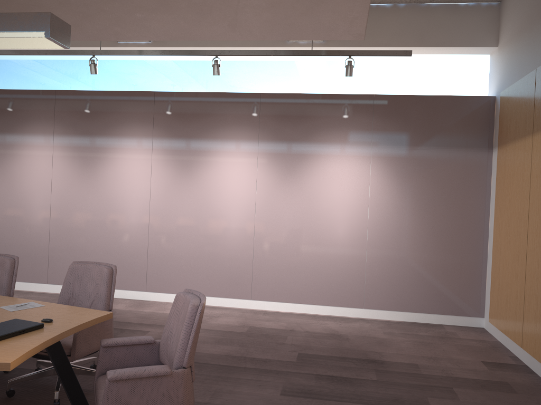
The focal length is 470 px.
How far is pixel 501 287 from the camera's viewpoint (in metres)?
5.56

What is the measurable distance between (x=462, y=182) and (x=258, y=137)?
280 centimetres

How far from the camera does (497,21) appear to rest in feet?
20.1

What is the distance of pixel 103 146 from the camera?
6.89 m

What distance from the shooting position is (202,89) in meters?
7.02

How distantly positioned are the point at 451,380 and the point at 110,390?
3.11m

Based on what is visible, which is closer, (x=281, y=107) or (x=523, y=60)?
(x=523, y=60)

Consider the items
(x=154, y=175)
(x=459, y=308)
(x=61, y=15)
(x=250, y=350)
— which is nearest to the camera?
(x=61, y=15)

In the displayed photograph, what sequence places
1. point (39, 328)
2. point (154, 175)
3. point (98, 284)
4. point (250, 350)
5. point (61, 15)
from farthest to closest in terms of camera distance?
point (154, 175)
point (250, 350)
point (61, 15)
point (98, 284)
point (39, 328)

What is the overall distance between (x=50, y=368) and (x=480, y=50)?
6.20 metres

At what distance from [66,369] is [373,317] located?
431cm

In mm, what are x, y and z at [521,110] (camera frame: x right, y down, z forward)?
(2783, -1024, 5202)

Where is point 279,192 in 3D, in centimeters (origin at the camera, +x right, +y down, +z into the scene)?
(13, -14, 652)

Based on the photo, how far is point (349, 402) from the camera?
3.67 m

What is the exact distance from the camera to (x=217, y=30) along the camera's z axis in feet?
14.1

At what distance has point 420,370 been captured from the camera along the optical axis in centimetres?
445

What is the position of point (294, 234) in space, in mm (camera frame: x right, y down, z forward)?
(326, 443, 6497)

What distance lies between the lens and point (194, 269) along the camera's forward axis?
22.0 ft

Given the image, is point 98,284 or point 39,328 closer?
point 39,328

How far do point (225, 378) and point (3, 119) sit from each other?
554cm

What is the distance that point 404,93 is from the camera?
6595mm

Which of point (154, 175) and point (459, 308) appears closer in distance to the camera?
point (459, 308)

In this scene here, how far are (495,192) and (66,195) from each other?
19.6 feet
